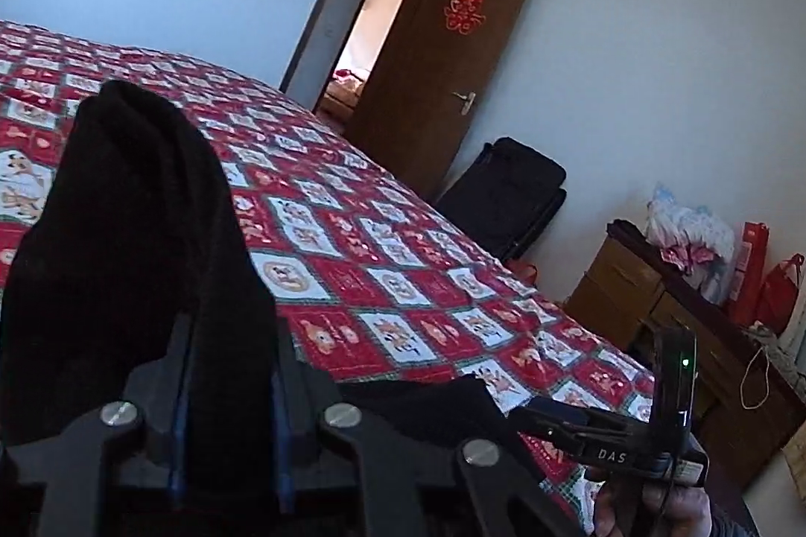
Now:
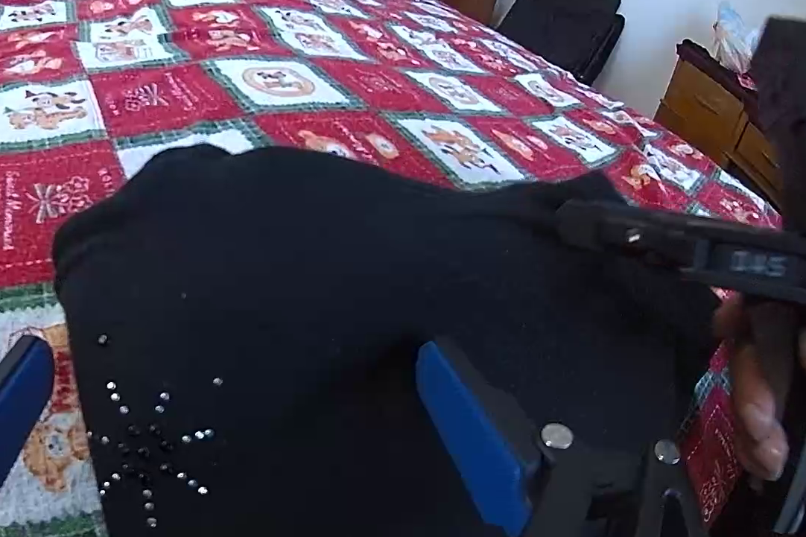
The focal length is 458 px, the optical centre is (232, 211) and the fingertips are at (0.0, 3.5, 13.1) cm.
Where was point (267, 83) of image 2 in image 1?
[279, 277]
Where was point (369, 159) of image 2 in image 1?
[340, 345]
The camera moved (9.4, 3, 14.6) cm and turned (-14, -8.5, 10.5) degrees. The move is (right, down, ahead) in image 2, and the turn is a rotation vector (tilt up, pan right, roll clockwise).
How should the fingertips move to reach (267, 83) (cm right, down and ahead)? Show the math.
Same point in image 1: (279, 277)
Lens distortion: small
Without the rotation = (279, 277) rotated by (14, 8.5, -10.5) degrees = (350, 149)
Parallax in x = 350 - 267 = 83 px
Pixels from centre = 350 - 232 = 118 px
Depth = (focal length * move right - pixels from centre * move ahead) / parallax = (458 * 9.4 - 118 * 14.6) / 83 = (4305.2 - 1722.8) / 83 = 2582.4 / 83 = 31.1 cm
Right of the camera ~ 2.4 cm
Down from the camera ~ -9.0 cm
Offset = (right, down, depth) - fingertips = (2.4, -9.0, 31.1) - (0.0, 3.5, 13.1) = (2.4, -12.5, 18.0) cm
Between the fingers? no
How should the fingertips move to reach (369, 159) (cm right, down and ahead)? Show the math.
Same point in image 1: (340, 345)
Lens distortion: too large to triangulate
Depth ~ 25.4 cm
Right of the camera ~ 7.9 cm
Down from the camera ~ -3.0 cm
Offset = (right, down, depth) - fingertips = (7.9, -3.0, 25.4) - (0.0, 3.5, 13.1) = (7.9, -6.5, 12.3) cm
Between the fingers? no
